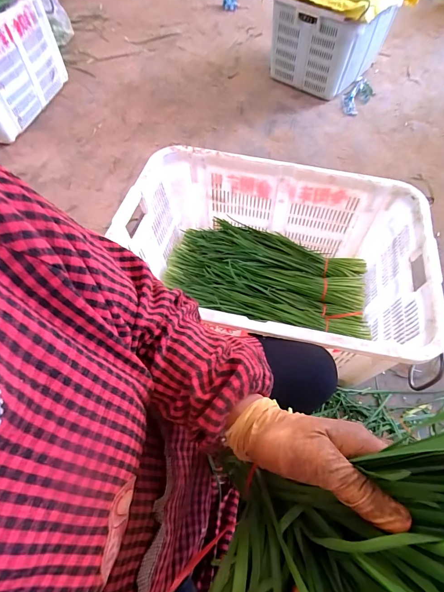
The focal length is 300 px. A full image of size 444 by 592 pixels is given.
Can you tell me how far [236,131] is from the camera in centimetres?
131.6

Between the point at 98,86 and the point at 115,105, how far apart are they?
12.1 centimetres

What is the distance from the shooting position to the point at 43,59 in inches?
48.89

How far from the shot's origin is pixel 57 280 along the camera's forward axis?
20.8 centimetres

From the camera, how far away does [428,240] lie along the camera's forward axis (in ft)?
2.02

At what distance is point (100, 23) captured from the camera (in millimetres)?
1582

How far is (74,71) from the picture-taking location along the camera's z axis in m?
1.42

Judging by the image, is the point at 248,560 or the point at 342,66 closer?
the point at 248,560

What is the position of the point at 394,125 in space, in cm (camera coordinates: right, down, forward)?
(77.4, -76.5, 131.4)

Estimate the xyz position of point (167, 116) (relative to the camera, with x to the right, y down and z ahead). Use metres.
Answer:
(-0.235, -0.809, 1.403)

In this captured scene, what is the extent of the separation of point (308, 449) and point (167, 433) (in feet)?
0.67

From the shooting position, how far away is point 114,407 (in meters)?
0.24

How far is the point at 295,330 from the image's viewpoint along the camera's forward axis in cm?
52.6

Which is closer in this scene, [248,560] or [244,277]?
[248,560]

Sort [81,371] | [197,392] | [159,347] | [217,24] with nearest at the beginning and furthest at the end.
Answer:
[81,371] < [197,392] < [159,347] < [217,24]

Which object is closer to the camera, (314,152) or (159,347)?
(159,347)

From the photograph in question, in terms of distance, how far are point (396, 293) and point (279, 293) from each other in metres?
0.29

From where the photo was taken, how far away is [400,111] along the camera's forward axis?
4.409 feet

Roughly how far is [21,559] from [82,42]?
2067 millimetres

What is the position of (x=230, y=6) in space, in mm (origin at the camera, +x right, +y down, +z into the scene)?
(54, -1600, 1707)

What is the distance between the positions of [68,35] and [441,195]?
5.820 feet

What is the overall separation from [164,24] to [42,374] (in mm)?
1954

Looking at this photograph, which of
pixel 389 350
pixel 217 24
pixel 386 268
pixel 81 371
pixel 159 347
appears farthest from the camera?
pixel 217 24
